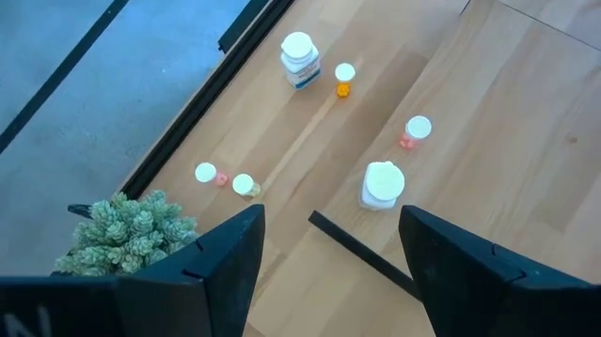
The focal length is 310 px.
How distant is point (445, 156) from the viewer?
39.7 cm

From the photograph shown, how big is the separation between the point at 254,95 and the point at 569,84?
1.453 ft

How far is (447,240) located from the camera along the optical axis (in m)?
0.075

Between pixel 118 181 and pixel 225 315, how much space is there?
1.528 meters

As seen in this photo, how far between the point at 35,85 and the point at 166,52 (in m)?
0.716

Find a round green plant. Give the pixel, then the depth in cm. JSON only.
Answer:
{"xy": [127, 233], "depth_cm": 33.9}

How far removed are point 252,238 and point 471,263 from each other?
58 mm

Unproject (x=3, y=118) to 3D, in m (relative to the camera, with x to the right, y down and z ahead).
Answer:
(-1.490, -0.250, 1.529)

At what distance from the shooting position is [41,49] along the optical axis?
5.213 feet

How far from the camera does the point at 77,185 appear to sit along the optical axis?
139.7cm

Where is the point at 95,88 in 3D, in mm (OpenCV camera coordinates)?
(-1009, -393, 1497)

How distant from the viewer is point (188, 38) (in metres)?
1.483

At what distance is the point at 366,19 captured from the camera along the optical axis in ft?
1.631

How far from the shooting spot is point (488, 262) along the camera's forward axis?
6.4 centimetres

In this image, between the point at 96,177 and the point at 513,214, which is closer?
the point at 513,214

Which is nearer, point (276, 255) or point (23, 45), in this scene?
point (276, 255)

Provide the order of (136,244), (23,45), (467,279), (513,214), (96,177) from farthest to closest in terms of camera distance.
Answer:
(23,45) > (96,177) > (513,214) > (136,244) > (467,279)

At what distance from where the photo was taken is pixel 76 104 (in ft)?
4.897
